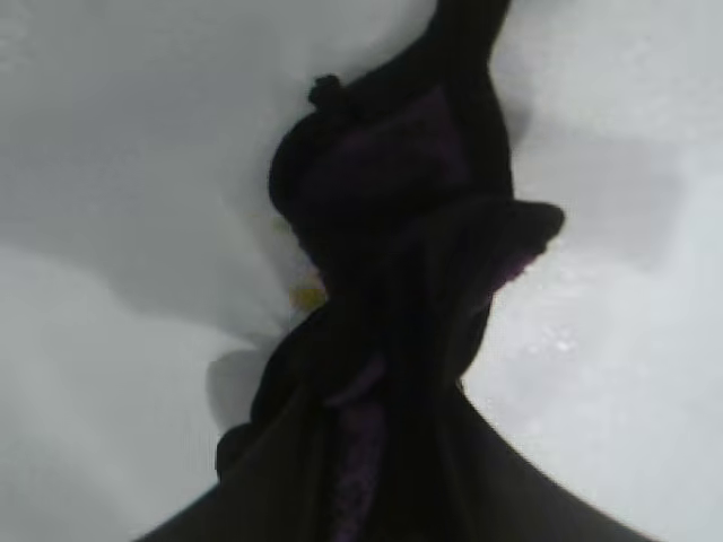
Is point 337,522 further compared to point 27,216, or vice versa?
point 27,216

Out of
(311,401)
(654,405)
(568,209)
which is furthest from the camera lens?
(654,405)

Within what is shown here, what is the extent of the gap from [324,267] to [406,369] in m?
0.03

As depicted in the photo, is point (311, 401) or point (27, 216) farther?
point (27, 216)

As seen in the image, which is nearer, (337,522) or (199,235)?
(337,522)

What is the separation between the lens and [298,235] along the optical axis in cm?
12.1

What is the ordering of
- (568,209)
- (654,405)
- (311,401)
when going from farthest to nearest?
(654,405) > (568,209) > (311,401)

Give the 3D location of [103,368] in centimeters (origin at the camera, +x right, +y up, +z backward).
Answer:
(-6.6, -2.8, -14.8)

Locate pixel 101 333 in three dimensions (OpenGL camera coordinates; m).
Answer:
(-0.064, -0.019, -0.143)

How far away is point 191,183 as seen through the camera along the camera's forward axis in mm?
122

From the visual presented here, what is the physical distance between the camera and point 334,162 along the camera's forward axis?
0.365 ft

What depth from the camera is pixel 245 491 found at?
74mm

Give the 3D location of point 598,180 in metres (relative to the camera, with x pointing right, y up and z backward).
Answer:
(0.047, 0.016, -0.117)

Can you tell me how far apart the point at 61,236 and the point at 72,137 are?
0.02 metres

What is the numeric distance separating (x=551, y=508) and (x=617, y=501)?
10.9 centimetres

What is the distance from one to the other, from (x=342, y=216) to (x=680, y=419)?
0.337 feet

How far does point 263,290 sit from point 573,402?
8.2cm

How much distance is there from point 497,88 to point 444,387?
0.184ft

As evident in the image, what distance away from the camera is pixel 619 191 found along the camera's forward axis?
0.12 metres

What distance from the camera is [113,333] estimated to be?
0.14 metres

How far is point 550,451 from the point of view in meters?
0.15

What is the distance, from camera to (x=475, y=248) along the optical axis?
0.11 meters

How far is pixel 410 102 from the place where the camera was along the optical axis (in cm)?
10.6
